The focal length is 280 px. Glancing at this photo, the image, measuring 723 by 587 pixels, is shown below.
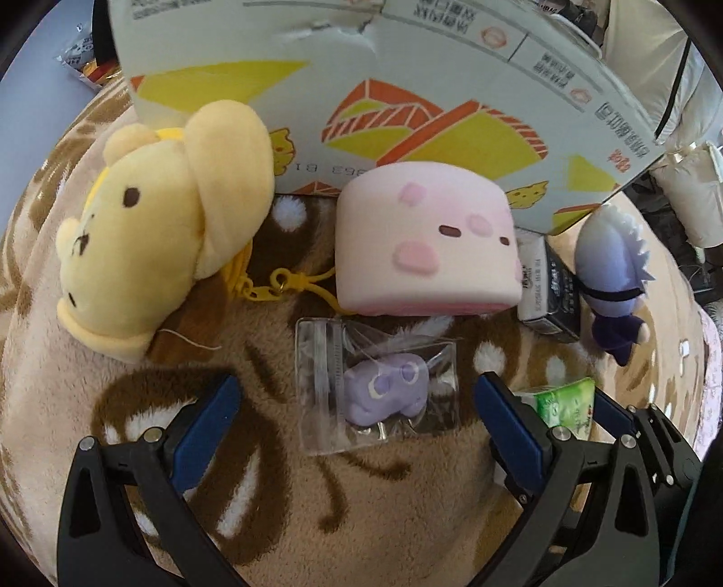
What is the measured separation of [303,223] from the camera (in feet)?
0.411

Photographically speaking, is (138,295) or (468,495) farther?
(468,495)

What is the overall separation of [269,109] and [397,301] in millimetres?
76

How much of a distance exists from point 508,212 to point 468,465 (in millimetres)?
124

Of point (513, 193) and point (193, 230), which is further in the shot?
point (513, 193)

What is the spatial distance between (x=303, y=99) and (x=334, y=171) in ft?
0.125

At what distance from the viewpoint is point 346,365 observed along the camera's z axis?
0.116 meters

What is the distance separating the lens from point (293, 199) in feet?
0.408

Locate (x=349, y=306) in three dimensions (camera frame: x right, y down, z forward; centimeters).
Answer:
(-0.3, 0.4, 9.8)

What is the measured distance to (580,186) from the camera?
0.103m

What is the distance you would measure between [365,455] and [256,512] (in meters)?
0.060

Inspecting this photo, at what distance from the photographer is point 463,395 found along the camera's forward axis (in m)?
0.126

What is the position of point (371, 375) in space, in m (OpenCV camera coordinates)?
(0.006, 0.033, 0.112)

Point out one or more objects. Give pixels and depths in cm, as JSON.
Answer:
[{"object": "bagged purple toy", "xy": [384, 390], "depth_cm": 11.0}]

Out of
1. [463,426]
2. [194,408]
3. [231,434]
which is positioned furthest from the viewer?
[463,426]

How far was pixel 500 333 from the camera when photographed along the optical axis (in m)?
0.136

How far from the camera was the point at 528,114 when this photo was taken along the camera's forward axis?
0.070 m

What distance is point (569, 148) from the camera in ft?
0.265
